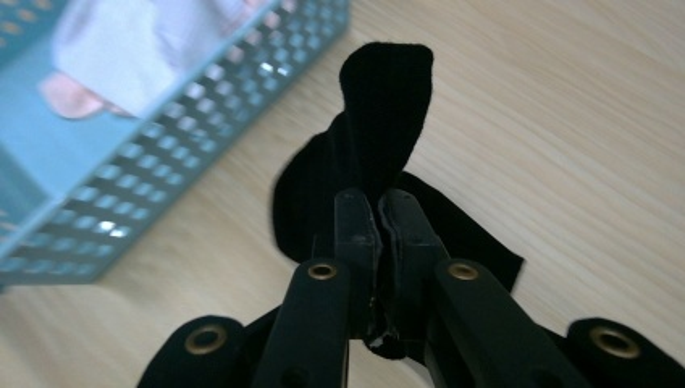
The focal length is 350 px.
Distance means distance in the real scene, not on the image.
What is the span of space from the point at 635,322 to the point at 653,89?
6.50 inches

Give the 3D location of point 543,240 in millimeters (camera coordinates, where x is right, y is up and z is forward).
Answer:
(129, -30, 223)

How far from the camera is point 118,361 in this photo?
0.702 ft

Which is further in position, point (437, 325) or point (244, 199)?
point (244, 199)

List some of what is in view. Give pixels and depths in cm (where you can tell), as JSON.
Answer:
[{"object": "basket", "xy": [160, 152], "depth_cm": 19.5}, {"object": "black sock", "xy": [380, 120]}]

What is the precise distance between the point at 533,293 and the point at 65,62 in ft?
1.212

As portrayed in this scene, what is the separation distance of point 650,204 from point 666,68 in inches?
4.27

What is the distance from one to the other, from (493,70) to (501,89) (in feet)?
0.057

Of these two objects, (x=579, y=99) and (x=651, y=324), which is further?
(x=579, y=99)

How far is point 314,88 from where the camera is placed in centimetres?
26.4

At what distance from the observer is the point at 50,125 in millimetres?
264

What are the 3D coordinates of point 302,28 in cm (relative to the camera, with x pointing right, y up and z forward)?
(-2.5, 10.7, 22.7)

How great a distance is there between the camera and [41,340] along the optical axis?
220 mm

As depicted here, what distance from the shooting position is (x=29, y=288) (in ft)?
0.752

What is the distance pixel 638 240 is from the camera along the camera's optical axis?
0.221m

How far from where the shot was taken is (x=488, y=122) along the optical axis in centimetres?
24.9

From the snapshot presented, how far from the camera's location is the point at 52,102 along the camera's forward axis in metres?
0.263

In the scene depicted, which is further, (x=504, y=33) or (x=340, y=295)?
(x=504, y=33)
